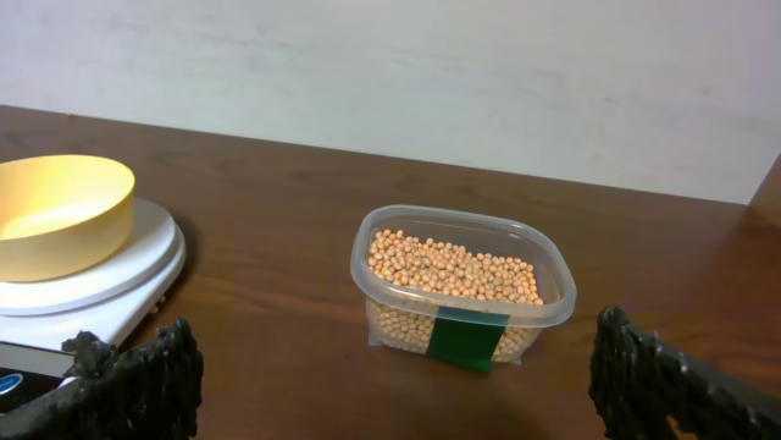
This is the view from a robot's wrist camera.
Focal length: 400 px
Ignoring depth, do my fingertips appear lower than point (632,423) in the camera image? No.
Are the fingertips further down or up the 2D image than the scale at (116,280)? In the 2D image, the fingertips appear further down.
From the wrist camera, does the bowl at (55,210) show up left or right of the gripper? Pretty sure it's left.
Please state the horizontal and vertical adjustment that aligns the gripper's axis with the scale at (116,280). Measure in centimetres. The gripper should go 19.3 centimetres left and 8.6 centimetres down.
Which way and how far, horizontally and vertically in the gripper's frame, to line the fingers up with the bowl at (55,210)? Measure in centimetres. To line the gripper up with the bowl at (55,210) in its own frame, it should move 27.2 centimetres left and 5.7 centimetres down.
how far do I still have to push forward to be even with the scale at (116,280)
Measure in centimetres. Roughly 16.3 centimetres.
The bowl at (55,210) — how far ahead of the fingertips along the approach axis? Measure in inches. 8.7 inches from the fingertips.
